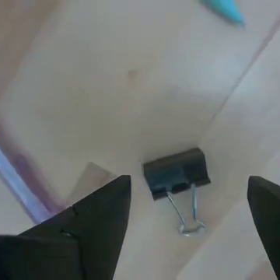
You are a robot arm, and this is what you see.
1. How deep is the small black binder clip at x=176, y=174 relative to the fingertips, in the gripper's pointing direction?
25 millimetres.
